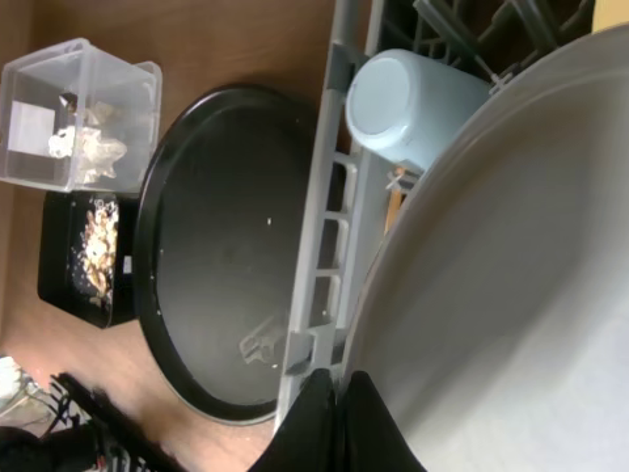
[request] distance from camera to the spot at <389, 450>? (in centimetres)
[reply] 6.0 cm from the camera.
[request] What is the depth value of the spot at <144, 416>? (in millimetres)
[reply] 587 mm.
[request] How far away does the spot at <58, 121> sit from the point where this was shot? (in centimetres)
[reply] Looks like 76.4 cm.
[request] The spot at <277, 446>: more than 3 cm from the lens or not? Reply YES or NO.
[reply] YES
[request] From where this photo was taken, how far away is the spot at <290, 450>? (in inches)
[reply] Maybe 2.4 in.
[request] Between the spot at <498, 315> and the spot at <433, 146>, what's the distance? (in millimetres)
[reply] My estimate is 136 mm.
